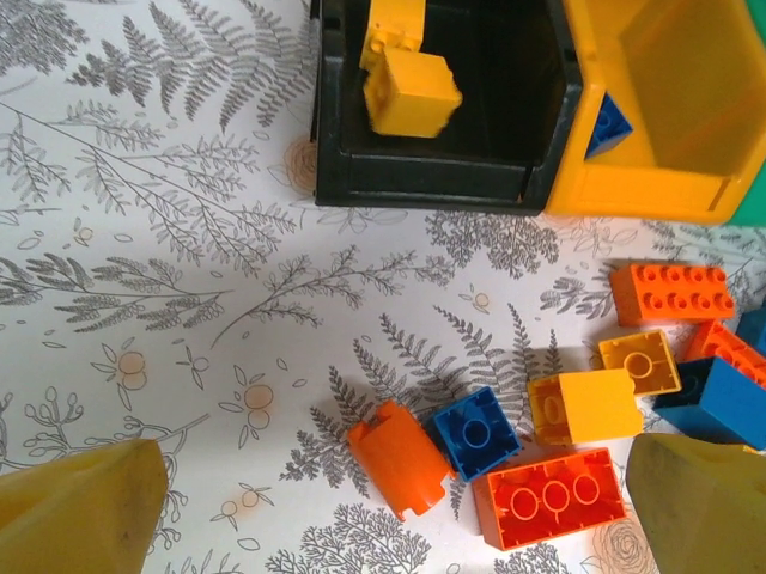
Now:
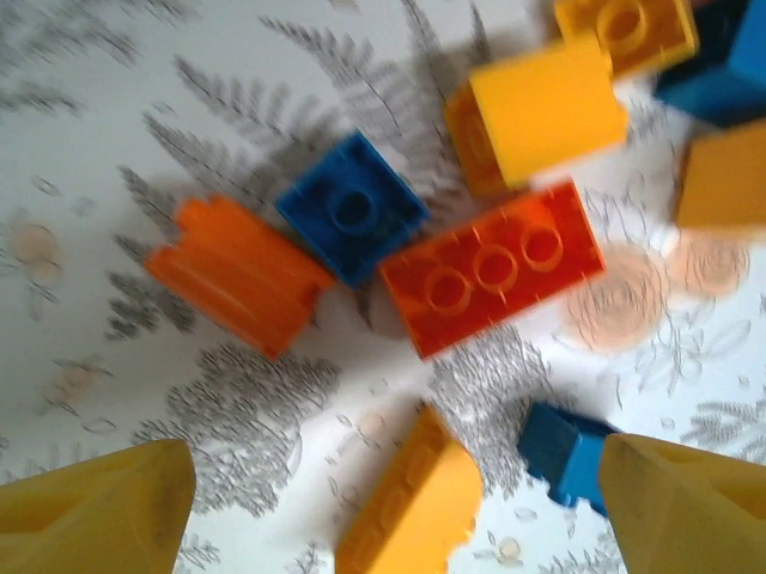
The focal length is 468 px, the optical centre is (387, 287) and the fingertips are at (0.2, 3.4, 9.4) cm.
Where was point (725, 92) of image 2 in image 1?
[697, 421]
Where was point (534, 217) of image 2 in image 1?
[583, 469]
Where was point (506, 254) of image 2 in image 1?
[564, 489]
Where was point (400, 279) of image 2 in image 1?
[497, 488]
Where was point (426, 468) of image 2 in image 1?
out of view
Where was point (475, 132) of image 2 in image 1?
[551, 404]
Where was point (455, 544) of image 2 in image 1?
out of view
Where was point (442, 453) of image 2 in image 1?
out of view
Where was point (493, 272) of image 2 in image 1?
[554, 499]
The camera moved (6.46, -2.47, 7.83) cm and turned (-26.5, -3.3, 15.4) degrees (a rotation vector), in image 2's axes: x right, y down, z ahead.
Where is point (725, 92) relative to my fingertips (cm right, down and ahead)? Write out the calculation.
In image 1: (697, 421)
Lens distortion: small, but the parallax is too slight for a reliable depth
Depth ≈ 14.4 cm
Right of the camera ≈ 10.6 cm
Down from the camera ≈ -6.1 cm
Offset = (right, down, depth) - fingertips = (10.6, -6.1, 14.4) - (0.2, 3.4, 9.4) = (10.4, -9.5, 5.0) cm
Is that point where the fingertips would close? no
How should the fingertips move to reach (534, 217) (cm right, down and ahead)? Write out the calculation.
In image 1: (583, 469)
Lens distortion: small
Corrected for the turn = (583, 469) rotated by (26.5, 3.3, -15.4) degrees = (619, 188)
Parallax in x = 619 - 534 = 85 px
Pixels from centre = 619 - 387 = 232 px
Depth = (focal length · move right - pixels from centre · move ahead) / parallax = (468 · 6.46 - 232 · 7.83) / 85 = (3023.28 - 1816.56) / 85 = 1206.72 / 85 = 14.2 cm
Right of the camera = (x - centre x) · depth / focal length = (534 - 387) · 14.2 / 468 = 4.5 cm
Down from the camera = (y - centre y) · depth / focal length = (217 - 287) · 14.2 / 468 = -2.1 cm
Offset = (right, down, depth) - fingertips = (4.5, -2.1, 14.2) - (0.2, 3.4, 9.4) = (4.3, -5.5, 4.8) cm
Is that point where the fingertips would close? no
